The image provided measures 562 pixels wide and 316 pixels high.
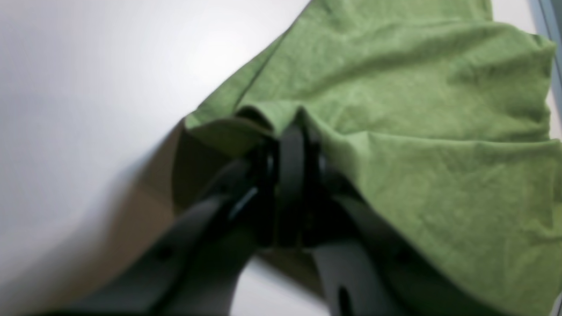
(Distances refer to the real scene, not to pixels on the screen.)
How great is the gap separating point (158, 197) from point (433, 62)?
0.255 meters

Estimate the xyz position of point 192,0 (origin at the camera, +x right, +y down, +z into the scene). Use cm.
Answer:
(-5.0, -8.9, 16.6)

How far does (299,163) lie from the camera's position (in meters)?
0.100

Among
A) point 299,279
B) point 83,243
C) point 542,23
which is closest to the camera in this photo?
point 83,243

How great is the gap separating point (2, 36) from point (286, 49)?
14.1cm

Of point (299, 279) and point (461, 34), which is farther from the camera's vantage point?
point (461, 34)

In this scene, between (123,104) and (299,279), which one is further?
(299,279)

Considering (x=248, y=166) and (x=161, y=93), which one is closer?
(x=248, y=166)

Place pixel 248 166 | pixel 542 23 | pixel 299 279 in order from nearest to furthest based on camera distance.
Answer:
pixel 248 166 < pixel 299 279 < pixel 542 23

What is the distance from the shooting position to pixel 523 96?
1.074 ft

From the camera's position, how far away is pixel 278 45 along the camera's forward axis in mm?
192

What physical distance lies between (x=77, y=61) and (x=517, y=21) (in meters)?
0.555

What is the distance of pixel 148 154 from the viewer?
15.0 centimetres

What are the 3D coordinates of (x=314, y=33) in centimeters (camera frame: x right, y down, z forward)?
(2.3, -8.7, 20.5)

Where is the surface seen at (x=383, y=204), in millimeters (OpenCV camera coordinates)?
(81, 37, 229)

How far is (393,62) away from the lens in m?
0.237

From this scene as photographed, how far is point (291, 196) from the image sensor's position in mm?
99

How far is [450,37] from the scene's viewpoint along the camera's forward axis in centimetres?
26.9

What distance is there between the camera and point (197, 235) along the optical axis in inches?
2.72

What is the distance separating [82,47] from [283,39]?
0.113m

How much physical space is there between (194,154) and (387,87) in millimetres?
163

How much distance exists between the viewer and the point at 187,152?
158 millimetres

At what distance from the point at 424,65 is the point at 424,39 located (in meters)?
0.022
